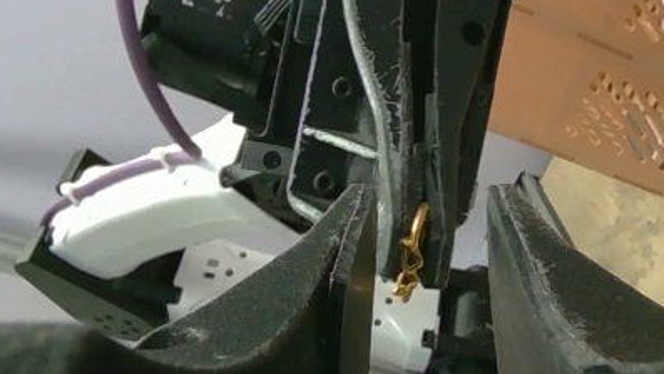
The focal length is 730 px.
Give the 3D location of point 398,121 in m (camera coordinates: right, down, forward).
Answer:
(0.017, -0.017, 0.181)

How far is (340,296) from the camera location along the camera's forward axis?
3.70 inches

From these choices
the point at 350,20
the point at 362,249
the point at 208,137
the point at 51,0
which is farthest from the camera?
the point at 51,0

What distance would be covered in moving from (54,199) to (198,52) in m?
0.61

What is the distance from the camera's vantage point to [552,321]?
0.252 feet

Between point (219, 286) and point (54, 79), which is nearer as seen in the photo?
point (219, 286)

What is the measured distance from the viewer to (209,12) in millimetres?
297

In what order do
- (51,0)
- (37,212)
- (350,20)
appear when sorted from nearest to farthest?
(350,20), (51,0), (37,212)

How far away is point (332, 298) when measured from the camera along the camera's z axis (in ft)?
0.30

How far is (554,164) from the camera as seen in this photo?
784 millimetres

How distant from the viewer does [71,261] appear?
507 mm

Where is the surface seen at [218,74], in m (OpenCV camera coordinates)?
(-0.047, -0.048, 0.315)

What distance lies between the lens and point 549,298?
0.09 m

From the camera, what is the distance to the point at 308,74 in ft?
0.78

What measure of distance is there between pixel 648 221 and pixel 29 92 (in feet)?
2.07

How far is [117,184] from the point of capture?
1.533ft

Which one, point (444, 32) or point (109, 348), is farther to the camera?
point (444, 32)

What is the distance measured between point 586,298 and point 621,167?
441 millimetres

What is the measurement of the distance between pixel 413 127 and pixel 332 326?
10.2 centimetres

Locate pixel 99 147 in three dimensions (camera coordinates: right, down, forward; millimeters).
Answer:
(-249, -45, 832)

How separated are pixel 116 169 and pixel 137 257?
6.5 centimetres

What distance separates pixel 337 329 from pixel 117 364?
0.05 m
